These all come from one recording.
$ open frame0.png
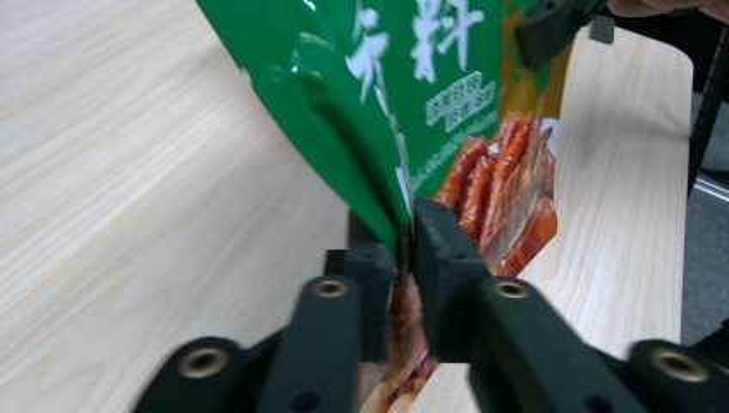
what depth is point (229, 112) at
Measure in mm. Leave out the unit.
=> 249
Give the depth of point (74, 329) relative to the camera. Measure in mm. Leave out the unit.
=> 167
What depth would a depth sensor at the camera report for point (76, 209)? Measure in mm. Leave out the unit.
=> 201
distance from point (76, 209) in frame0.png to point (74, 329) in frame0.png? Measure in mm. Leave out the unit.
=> 69
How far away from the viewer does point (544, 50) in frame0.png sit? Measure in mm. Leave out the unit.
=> 142
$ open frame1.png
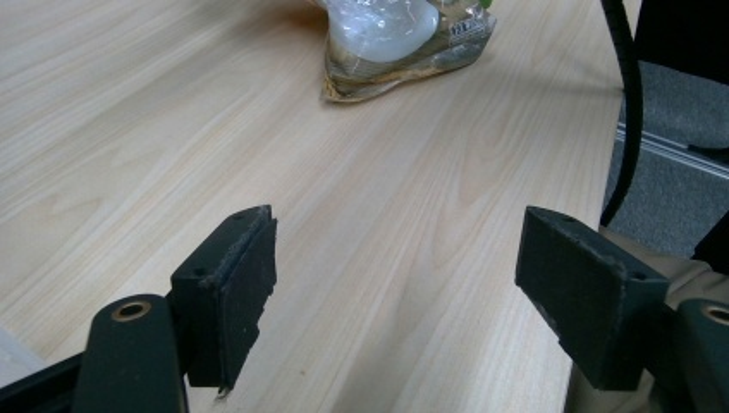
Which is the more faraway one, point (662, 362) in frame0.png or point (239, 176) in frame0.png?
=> point (239, 176) in frame0.png
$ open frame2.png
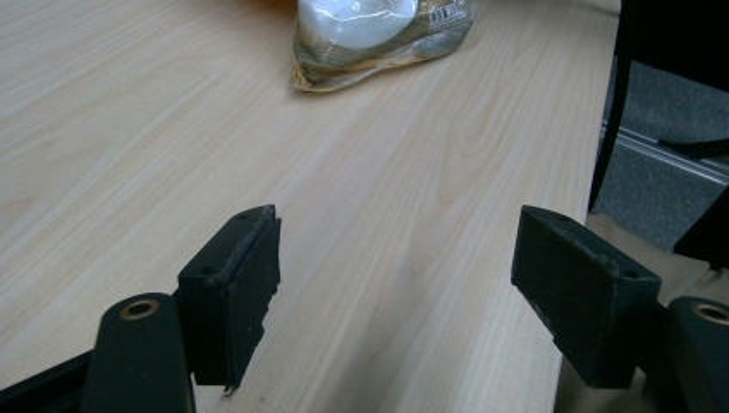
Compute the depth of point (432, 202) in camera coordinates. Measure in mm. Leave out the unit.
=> 186
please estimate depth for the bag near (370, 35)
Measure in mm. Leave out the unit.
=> 223
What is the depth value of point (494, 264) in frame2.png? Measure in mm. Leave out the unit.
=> 168
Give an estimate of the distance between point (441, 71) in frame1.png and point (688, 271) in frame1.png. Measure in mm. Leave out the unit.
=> 232
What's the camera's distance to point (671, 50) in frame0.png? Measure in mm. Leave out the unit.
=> 343
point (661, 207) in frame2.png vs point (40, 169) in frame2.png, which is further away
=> point (661, 207) in frame2.png
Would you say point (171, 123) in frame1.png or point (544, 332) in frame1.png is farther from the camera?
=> point (171, 123) in frame1.png
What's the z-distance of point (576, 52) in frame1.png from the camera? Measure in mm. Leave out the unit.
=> 298
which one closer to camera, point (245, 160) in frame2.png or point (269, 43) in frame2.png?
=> point (245, 160) in frame2.png
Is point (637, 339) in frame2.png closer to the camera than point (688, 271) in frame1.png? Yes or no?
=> yes
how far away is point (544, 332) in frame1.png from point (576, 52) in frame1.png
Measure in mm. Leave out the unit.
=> 245
